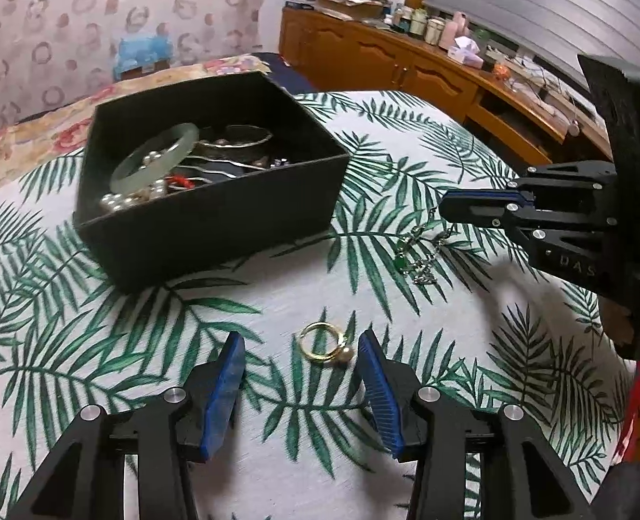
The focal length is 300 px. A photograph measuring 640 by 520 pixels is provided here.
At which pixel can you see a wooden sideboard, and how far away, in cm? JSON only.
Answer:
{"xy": [447, 76], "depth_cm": 99.3}

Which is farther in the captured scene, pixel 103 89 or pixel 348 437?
pixel 103 89

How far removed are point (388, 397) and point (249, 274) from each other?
0.100 metres

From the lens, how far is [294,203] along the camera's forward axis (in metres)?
0.144

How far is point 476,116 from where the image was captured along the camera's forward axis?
0.981 metres

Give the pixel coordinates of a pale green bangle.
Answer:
(154,158)

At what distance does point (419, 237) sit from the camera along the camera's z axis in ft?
0.640

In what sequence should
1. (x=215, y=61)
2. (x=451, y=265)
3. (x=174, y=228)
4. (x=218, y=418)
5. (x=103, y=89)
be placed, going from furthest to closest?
(x=215, y=61), (x=103, y=89), (x=451, y=265), (x=174, y=228), (x=218, y=418)

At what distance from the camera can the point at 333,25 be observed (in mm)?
1316

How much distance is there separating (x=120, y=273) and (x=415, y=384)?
133 mm

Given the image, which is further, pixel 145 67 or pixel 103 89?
pixel 145 67

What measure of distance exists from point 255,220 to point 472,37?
5.316ft

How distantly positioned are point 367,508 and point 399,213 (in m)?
0.183

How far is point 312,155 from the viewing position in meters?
0.164

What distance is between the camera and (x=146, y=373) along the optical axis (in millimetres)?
113

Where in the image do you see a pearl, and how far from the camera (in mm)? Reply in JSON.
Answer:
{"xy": [325, 349], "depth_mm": 139}

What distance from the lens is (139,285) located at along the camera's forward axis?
0.132 meters

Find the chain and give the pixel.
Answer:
(418,253)

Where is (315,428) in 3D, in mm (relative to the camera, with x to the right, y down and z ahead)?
(-1, 74, 116)

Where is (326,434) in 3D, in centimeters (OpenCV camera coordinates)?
(0.4, 7.7, 11.5)

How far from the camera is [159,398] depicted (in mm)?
70
